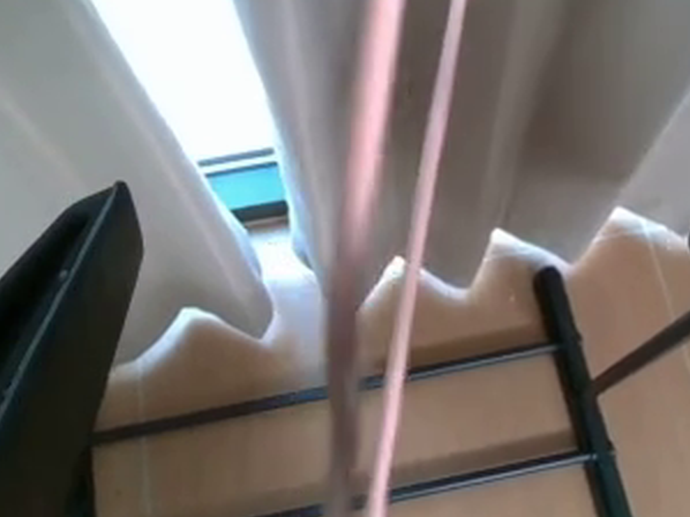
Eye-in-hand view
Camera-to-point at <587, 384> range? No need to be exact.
1.07m

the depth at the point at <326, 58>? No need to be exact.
0.54m

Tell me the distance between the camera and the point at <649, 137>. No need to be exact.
0.72m

